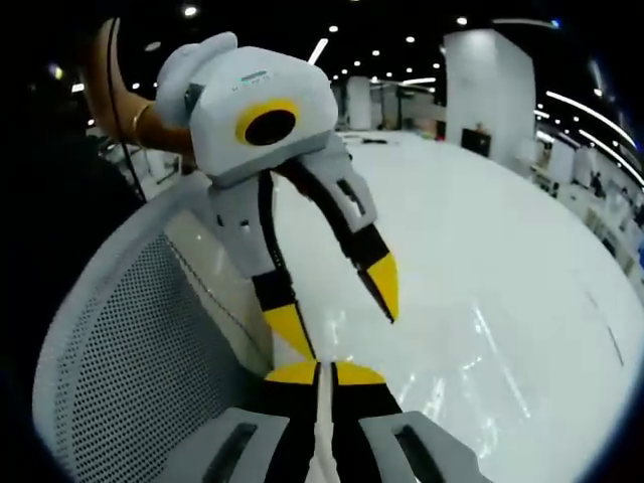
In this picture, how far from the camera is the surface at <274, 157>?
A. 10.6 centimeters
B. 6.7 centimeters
A. 10.6 centimeters
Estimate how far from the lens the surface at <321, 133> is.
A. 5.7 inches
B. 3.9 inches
B. 3.9 inches
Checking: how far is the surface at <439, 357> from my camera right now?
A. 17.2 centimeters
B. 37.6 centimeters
A. 17.2 centimeters
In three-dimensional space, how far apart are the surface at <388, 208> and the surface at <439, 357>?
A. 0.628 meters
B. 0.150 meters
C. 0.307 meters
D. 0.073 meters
C. 0.307 meters
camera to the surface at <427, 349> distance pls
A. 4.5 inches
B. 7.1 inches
B. 7.1 inches
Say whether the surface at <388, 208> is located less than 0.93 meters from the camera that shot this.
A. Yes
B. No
A. Yes
